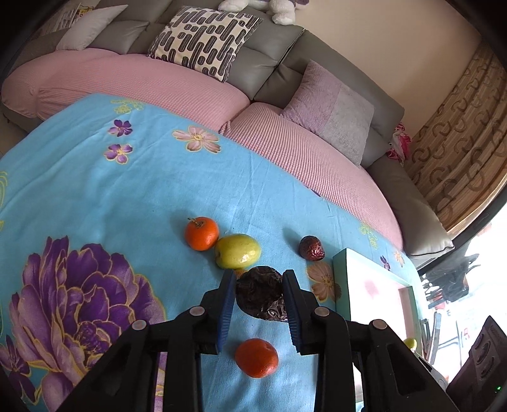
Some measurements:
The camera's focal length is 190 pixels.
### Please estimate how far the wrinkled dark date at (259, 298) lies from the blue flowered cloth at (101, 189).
Approximately 201 millimeters.

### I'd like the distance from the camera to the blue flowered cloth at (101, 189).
Approximately 164 millimeters.

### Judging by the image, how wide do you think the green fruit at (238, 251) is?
Approximately 49 millimeters.

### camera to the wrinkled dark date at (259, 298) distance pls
Approximately 113 millimeters.

